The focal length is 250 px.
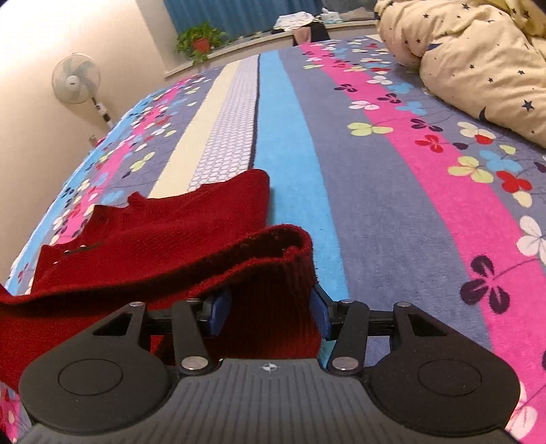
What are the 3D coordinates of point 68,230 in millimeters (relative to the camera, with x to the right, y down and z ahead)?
(-483, 4, 473)

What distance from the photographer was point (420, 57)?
44.9 centimetres

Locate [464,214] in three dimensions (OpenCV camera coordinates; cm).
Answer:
(22.3, -1.7, 23.2)

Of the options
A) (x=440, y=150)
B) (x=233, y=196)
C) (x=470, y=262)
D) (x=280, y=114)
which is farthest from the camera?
(x=280, y=114)

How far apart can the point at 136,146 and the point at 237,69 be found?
65.2 centimetres

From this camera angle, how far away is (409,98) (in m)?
0.462

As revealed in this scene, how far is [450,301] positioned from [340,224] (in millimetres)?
142

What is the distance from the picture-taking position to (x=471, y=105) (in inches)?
13.25

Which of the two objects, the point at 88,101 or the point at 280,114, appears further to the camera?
the point at 88,101

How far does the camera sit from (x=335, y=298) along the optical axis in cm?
21.6

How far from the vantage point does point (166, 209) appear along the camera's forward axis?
349 mm

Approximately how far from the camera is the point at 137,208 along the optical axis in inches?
14.76

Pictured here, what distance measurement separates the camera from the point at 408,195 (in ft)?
0.899

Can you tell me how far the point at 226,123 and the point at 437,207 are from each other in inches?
19.35

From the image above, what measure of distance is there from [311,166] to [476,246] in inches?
9.70

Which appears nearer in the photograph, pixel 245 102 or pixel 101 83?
pixel 245 102

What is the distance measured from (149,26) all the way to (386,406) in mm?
2292

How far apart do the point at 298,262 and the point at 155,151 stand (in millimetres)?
584

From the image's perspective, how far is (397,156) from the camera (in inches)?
13.04

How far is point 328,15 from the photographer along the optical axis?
1.374 m

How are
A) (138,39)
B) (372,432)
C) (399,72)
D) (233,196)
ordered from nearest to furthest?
1. (372,432)
2. (233,196)
3. (399,72)
4. (138,39)

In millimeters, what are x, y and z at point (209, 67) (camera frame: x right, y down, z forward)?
(-465, -1225, 1627)

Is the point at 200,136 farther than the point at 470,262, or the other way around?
the point at 200,136
